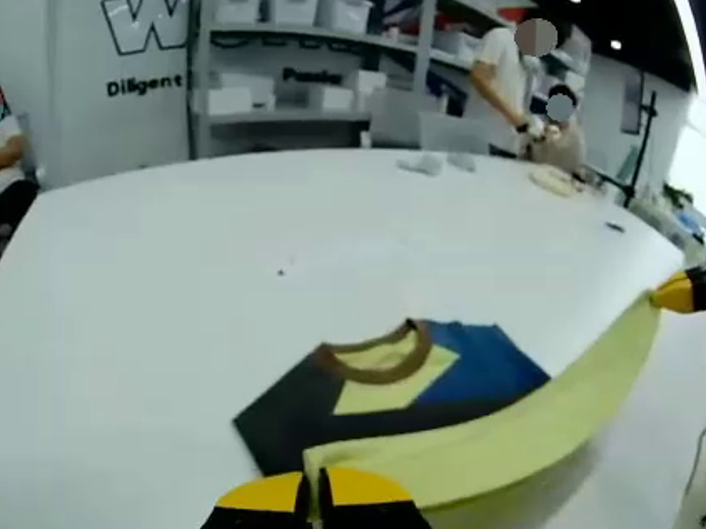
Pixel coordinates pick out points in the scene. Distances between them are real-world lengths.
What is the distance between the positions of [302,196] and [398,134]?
172.4cm

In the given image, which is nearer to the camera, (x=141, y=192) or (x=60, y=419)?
(x=60, y=419)

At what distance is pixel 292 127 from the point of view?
8.527 ft

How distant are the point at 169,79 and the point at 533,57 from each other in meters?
2.233

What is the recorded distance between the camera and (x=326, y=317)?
0.414 m

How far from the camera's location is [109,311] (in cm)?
36.1

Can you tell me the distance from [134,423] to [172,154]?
2.471 m

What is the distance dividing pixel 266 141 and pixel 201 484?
263.9cm

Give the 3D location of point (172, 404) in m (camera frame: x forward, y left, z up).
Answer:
(0.276, 0.164, -0.127)

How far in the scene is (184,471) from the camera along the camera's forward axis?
0.224 metres

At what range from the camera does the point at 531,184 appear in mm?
1238

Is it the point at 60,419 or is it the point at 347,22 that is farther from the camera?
the point at 347,22

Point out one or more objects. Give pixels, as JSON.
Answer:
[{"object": "yellow hem", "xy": [503, 443]}]

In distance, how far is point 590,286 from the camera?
0.613m

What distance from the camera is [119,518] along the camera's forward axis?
173 mm

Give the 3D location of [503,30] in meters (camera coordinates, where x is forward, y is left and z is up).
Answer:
(1.404, -0.796, 1.206)

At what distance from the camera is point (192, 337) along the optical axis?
35.2cm

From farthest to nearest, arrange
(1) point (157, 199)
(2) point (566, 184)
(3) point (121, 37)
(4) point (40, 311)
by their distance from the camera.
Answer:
1. (3) point (121, 37)
2. (2) point (566, 184)
3. (1) point (157, 199)
4. (4) point (40, 311)
